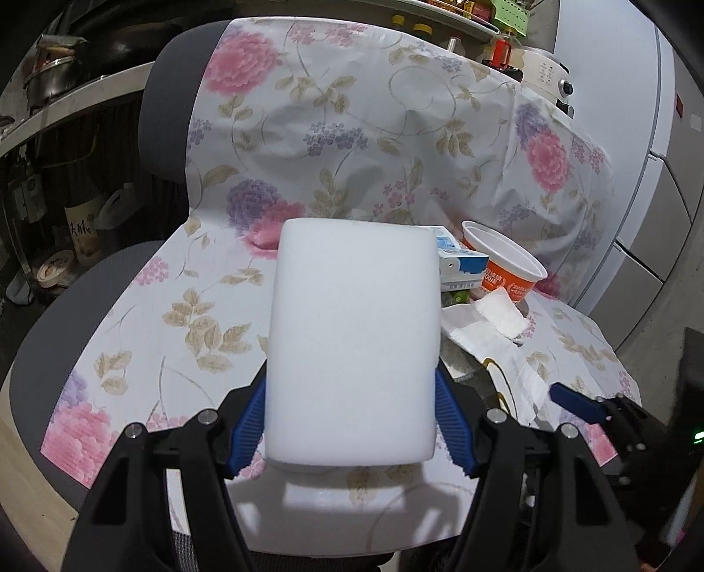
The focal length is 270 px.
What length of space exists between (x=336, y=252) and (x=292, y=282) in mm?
22

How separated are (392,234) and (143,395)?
206 millimetres

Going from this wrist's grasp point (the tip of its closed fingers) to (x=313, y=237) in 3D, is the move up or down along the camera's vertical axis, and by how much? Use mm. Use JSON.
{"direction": "up", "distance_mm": 60}

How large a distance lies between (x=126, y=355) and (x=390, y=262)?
22.5cm

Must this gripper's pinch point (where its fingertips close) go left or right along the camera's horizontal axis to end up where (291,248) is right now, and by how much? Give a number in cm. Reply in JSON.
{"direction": "left", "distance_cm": 2.5}

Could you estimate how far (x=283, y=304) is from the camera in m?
0.106

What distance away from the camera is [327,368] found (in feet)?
0.324

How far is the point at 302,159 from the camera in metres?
0.302

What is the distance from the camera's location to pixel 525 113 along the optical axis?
0.292 meters

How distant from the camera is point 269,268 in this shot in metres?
0.314

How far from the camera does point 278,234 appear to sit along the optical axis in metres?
0.353

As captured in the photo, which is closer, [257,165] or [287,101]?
[287,101]

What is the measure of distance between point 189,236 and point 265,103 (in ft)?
0.670

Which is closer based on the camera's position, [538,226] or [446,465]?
[446,465]

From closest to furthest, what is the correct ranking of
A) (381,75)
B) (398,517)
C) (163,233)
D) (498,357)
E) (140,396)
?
(398,517) → (140,396) → (498,357) → (381,75) → (163,233)

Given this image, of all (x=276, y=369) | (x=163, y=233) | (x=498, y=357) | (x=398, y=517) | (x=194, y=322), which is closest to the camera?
(x=276, y=369)

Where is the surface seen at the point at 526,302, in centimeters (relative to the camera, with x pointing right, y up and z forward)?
(29.2, -1.0, 38.6)

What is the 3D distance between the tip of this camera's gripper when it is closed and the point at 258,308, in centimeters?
15.6

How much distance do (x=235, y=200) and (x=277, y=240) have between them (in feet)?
0.275

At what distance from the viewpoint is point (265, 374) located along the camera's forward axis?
10.2cm

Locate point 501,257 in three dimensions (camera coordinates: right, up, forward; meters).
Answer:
(0.176, 0.046, 0.283)

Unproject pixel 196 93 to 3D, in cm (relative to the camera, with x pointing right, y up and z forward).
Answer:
(-20.7, 27.1, 24.1)

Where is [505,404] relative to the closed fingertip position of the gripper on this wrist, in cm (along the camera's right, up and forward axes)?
(11.5, -4.5, 3.7)

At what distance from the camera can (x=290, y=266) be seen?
4.32 inches

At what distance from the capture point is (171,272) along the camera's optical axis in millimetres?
268

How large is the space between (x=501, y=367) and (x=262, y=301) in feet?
0.748

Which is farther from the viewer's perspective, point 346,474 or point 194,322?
point 194,322
